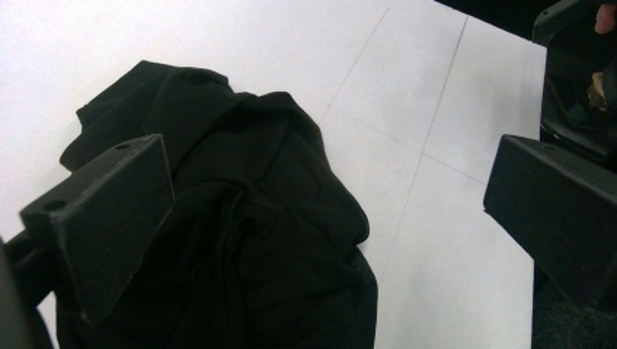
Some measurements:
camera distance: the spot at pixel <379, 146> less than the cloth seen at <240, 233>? no
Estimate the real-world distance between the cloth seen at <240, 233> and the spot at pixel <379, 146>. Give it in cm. about 15.7 cm
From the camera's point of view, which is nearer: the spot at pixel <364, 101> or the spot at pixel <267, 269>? the spot at pixel <267, 269>
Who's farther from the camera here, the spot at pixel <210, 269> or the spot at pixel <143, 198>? the spot at pixel <210, 269>
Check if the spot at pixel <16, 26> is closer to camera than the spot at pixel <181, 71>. no
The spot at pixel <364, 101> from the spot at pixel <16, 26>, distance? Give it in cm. about 30.4 cm
